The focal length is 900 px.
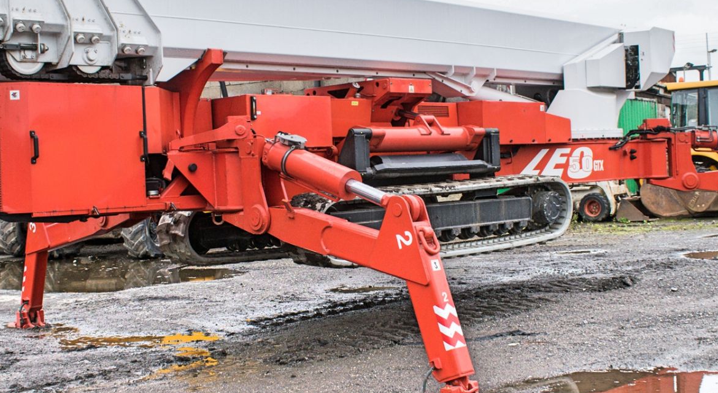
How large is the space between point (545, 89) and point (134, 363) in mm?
4798

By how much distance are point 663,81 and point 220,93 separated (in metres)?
5.38

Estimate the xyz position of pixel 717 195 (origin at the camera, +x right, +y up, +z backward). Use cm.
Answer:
(629, 2, -1576)

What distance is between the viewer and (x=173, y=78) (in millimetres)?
6304

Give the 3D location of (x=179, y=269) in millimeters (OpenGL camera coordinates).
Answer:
(-2343, -946, -11867)

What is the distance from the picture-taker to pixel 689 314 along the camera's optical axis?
6822 mm

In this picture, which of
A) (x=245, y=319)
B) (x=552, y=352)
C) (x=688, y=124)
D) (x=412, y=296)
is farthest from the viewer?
(x=688, y=124)

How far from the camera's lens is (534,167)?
27.1ft

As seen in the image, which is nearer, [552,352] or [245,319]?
[552,352]

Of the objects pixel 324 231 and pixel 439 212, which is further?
pixel 439 212

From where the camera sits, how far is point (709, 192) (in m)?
15.8

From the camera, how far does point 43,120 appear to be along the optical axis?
5633 mm

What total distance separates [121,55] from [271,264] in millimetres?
5941

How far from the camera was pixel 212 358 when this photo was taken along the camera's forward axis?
624 cm

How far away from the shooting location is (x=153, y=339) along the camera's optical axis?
704 cm

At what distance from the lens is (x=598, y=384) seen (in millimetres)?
4997

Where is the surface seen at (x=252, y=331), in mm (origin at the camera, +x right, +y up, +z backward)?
(-837, -1063, -7165)

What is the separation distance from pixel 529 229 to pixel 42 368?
4.05m

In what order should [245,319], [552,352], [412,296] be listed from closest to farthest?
[412,296] → [552,352] → [245,319]

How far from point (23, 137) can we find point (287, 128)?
5.88ft

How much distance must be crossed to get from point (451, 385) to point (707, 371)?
64.8 inches

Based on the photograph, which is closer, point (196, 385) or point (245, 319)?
point (196, 385)

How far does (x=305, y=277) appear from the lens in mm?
10032
